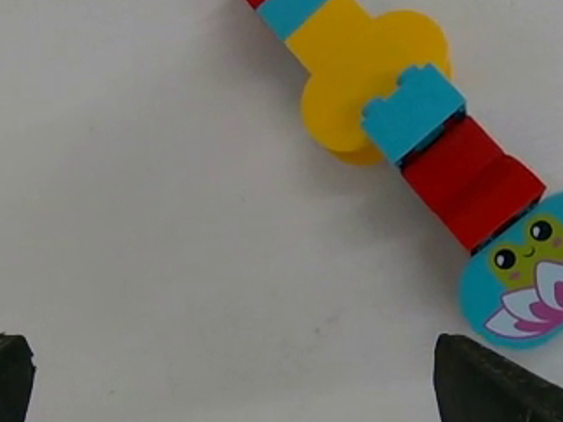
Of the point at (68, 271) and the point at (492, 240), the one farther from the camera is the point at (68, 271).
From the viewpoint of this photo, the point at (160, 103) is 34.7 centimeters away.
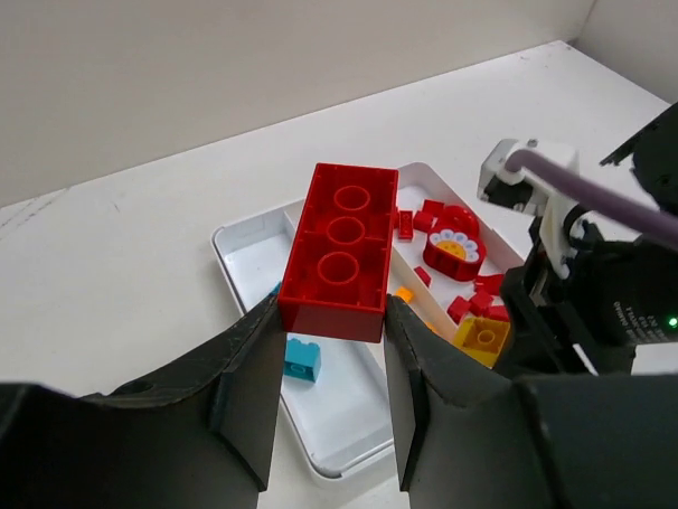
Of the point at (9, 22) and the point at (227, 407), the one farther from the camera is the point at (9, 22).
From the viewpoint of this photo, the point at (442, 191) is 51.0 centimeters away.
